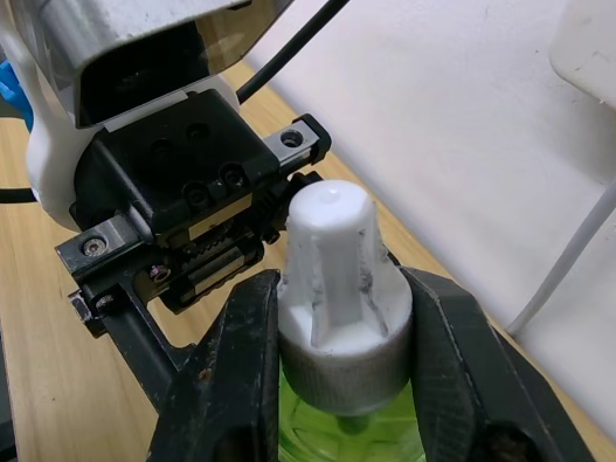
[INFO] the surface at (x=41, y=309) depth: 322 mm.
[INFO] the surface at (x=235, y=27)–the surface at (x=200, y=358) distance: 62 mm.
[INFO] camera range to the surface at (x=200, y=358): 68 mm.
[INFO] the surface at (x=139, y=376) depth value: 109 mm.
[INFO] camera-to-surface at (x=348, y=388) distance: 78 mm.
[INFO] the surface at (x=576, y=161) camera distance: 211 mm.
[INFO] Euclidean the surface at (x=348, y=388)–the surface at (x=41, y=309): 316 mm.
[INFO] nearer the camera, the surface at (x=235, y=27) or the surface at (x=288, y=181): The surface at (x=235, y=27).
